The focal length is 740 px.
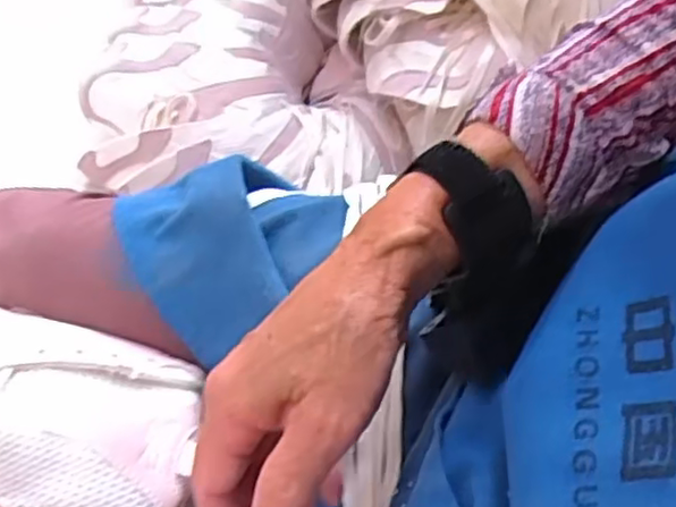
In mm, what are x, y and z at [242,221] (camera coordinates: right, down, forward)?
(-51, -16, 392)

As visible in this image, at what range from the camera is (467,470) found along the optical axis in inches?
12.19

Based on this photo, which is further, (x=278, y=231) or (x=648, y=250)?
(x=278, y=231)

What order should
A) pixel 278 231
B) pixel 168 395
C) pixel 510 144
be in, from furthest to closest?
pixel 278 231
pixel 168 395
pixel 510 144

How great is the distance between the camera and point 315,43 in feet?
2.76

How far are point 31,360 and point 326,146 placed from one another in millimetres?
421

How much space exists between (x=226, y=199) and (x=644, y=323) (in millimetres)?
217

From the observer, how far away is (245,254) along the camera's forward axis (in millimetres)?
389

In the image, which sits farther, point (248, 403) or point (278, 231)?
point (278, 231)

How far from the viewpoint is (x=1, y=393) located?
34.0 cm

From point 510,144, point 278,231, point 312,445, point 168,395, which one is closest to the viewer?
point 312,445

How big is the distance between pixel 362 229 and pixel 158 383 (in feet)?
0.48

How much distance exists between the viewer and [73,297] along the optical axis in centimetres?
40.5

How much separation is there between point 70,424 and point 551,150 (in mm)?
243

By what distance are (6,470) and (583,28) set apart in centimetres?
31.7

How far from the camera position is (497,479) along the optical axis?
300mm

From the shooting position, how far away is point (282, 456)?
0.27 metres

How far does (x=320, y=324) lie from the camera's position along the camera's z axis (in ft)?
0.89

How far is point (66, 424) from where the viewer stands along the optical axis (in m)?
0.34

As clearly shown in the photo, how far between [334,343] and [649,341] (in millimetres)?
114

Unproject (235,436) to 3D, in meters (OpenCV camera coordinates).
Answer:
(-0.039, 0.070, 0.283)

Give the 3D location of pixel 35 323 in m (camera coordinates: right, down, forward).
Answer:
(-0.163, 0.038, 0.397)

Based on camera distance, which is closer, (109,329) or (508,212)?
(508,212)
